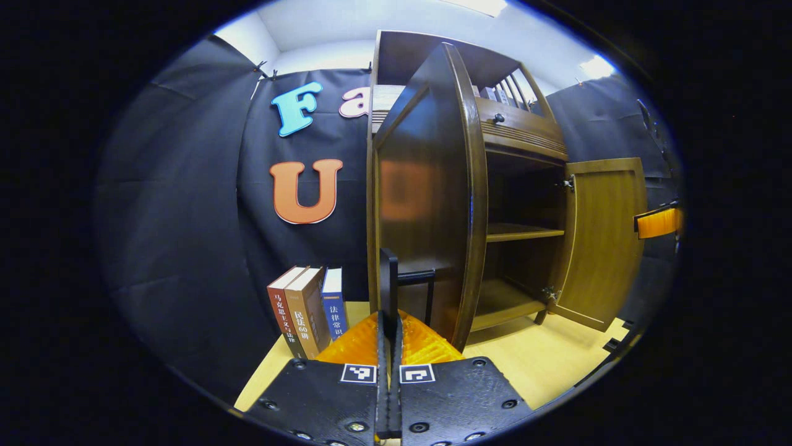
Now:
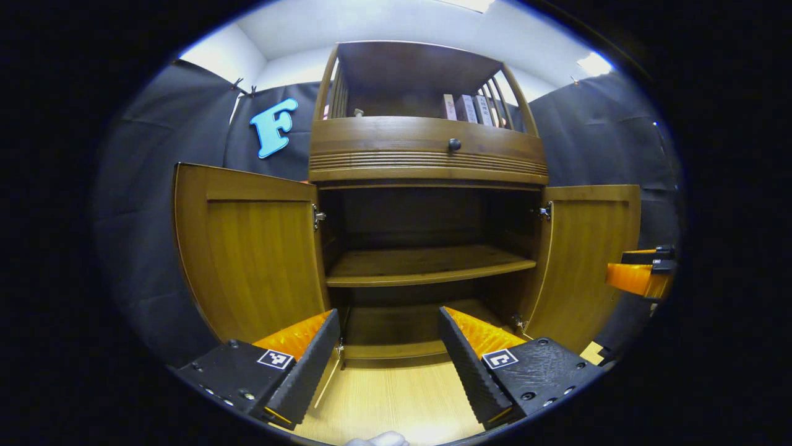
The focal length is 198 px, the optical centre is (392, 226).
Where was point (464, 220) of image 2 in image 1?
[488, 201]
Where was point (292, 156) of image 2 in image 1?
[315, 135]
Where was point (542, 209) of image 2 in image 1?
[565, 182]
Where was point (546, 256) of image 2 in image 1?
[572, 224]
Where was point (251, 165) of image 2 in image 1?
[271, 142]
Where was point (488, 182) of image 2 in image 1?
[525, 153]
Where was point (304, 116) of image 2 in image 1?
[328, 98]
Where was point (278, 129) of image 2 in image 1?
[302, 109]
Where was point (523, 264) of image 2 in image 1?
[554, 232]
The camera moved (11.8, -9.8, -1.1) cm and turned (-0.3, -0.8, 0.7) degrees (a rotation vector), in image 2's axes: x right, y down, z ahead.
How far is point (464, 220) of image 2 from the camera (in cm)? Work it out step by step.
In image 1: (488, 201)
Lens distortion: too large to triangulate
Depth ~ 74.4 cm
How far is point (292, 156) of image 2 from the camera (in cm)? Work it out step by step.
In image 1: (315, 135)
Lens distortion: too large to triangulate
Depth ~ 76.0 cm
